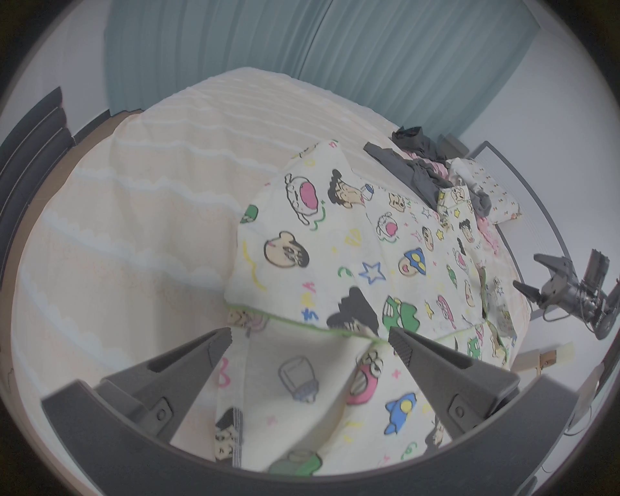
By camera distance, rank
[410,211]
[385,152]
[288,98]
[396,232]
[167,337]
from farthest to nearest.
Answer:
[288,98] > [385,152] > [410,211] > [396,232] > [167,337]

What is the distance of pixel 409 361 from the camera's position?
0.220ft

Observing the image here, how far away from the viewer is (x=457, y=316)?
0.593ft

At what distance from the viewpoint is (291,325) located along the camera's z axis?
11.0 cm

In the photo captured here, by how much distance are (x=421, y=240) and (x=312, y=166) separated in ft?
0.65

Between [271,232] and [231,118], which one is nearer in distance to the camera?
[271,232]

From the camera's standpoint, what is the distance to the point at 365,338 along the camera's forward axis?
0.11 metres

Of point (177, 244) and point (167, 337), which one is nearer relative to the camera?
point (167, 337)

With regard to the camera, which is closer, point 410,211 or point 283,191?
point 283,191

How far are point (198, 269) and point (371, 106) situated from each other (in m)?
1.61

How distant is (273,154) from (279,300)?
0.661ft

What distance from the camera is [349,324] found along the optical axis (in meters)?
0.12

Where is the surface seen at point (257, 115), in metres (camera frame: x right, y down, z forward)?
(-0.104, -0.269, 0.278)

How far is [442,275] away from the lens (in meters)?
0.22

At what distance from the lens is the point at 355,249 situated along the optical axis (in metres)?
0.17

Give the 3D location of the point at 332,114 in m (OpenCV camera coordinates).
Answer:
(0.072, -0.410, 0.433)

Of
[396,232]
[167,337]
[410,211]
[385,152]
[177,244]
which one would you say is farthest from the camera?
[385,152]

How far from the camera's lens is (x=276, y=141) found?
0.786ft

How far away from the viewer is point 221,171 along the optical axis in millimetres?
169

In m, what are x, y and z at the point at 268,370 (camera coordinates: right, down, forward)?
(-0.026, 0.080, 0.092)

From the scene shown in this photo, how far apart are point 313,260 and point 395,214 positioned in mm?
180

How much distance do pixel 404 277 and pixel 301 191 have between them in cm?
15.2

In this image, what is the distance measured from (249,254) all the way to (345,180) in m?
0.15
